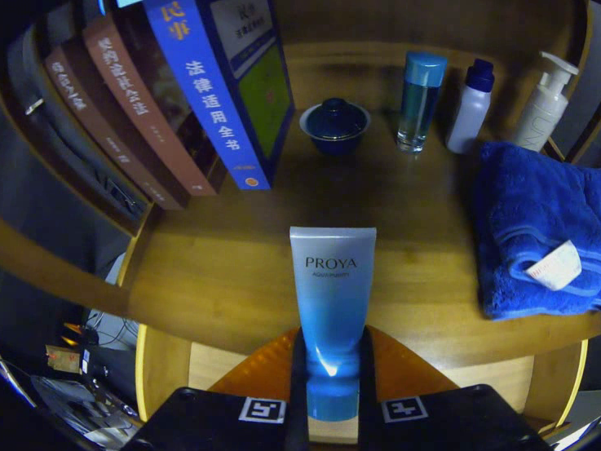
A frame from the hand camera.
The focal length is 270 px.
The camera sees the spot at pixel [187, 133] at a depth of 220 mm.
The picture puts the spot at pixel [227, 267] at a depth of 246 mm.
Measured in 3D, the distance from the spot at pixel [269, 369] to the spot at pixel [227, 267] is 165 mm.
Of the spot at pixel [501, 57] and the spot at pixel [269, 369], the one farther from the camera is the spot at pixel [501, 57].
Along the camera's viewing axis, the spot at pixel [311, 370] is 114 mm out.
The spot at pixel [122, 213] is at a depth of 236 mm.
The vector from the spot at pixel [311, 370] to the spot at pixel [187, 133] has a length of 235 mm.
As the crow flies, the spot at pixel [424, 297] to the spot at pixel [122, 213] is 304 mm.
